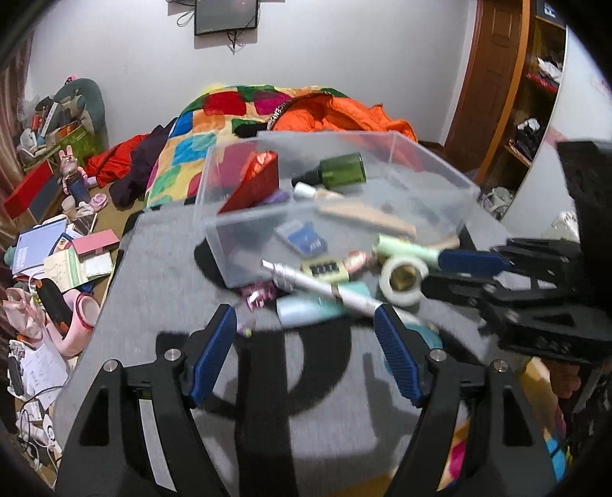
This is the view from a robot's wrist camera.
Say the depth of the point at (433, 353).
about 7.2 cm
the point at (191, 254) further than 38 cm from cam
(Y/N)
N
whether the point at (281, 189) is farther from the viewer than the point at (202, 236)
(Y/N)
Y
